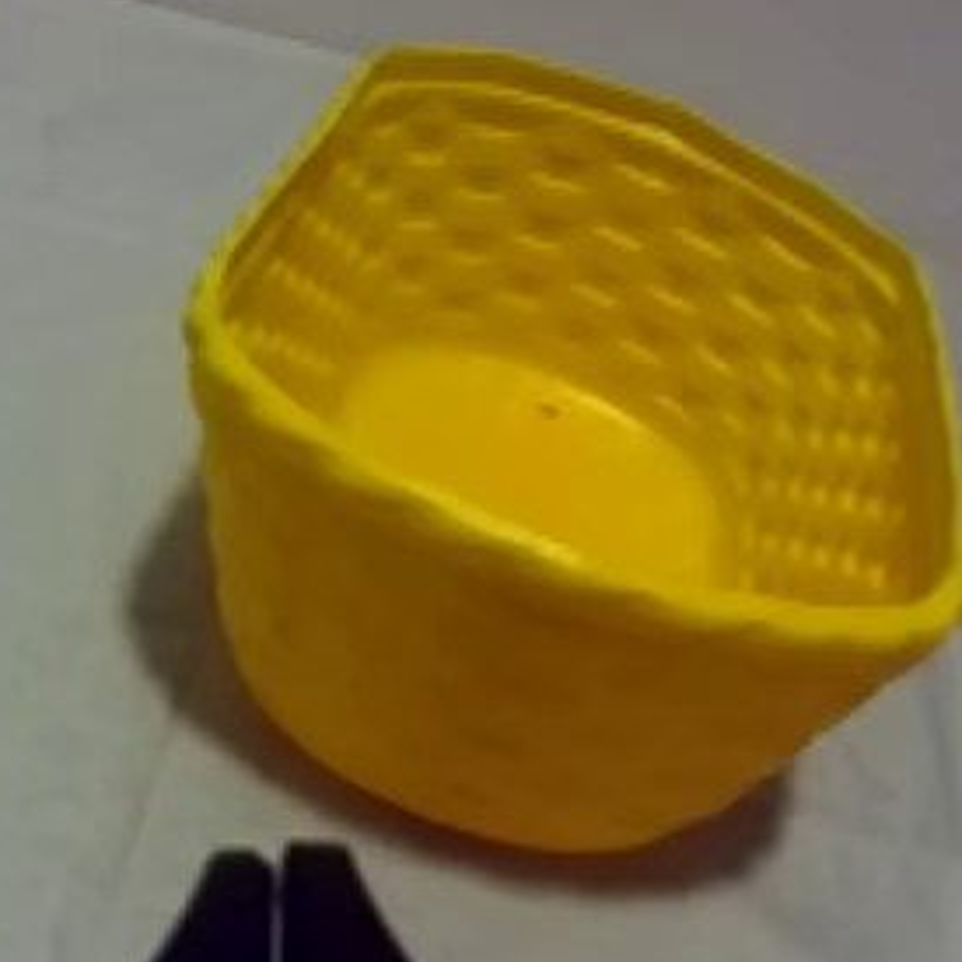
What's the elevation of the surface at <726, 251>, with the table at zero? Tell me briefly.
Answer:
The surface at <726, 251> is 0.071 metres above the table.
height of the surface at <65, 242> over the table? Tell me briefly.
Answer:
The surface at <65, 242> is 0.000 metres above the table.
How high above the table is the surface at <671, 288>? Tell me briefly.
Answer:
The surface at <671, 288> is 0.050 metres above the table.
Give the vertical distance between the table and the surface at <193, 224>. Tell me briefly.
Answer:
Measured up from the table, the surface at <193, 224> is at 0.000 metres.
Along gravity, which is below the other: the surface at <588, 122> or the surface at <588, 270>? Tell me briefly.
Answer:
Of the surface at <588, 122> and the surface at <588, 270>, the surface at <588, 270> is lower.
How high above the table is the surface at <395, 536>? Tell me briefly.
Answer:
The surface at <395, 536> is 0.097 metres above the table.
